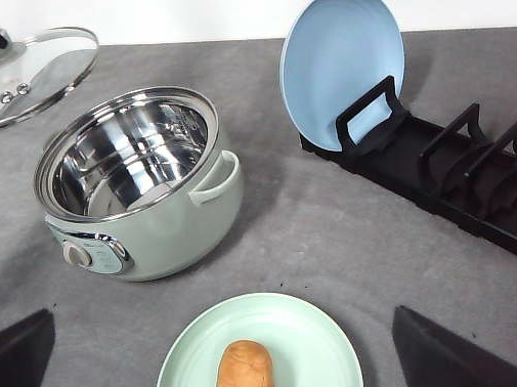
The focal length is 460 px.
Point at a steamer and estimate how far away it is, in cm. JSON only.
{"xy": [138, 182], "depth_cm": 65.5}
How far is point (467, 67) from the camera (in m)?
0.694
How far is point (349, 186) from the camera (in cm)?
60.5
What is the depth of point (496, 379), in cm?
8.6
